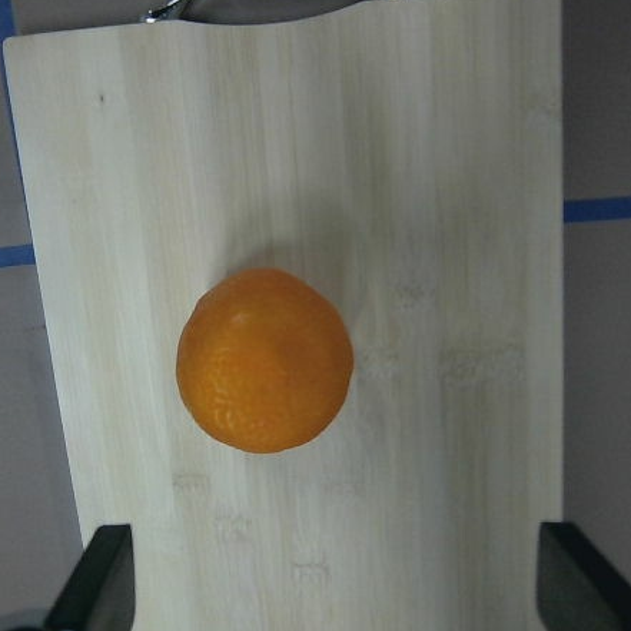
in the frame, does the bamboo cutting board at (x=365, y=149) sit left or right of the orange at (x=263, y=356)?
Right
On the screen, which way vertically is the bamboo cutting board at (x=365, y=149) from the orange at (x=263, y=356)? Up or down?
Up
